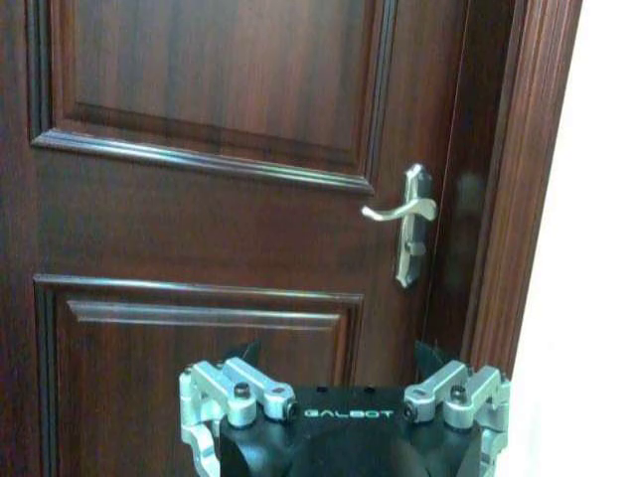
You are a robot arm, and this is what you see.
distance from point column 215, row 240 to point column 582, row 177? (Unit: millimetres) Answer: 541 mm.
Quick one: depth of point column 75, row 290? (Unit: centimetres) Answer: 43.4 cm.
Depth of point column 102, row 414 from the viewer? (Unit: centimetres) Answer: 47.0 cm.
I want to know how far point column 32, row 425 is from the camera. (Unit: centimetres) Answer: 45.2 cm.
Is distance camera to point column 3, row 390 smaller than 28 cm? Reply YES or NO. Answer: NO.
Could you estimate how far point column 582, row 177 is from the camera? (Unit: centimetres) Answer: 47.3 cm.
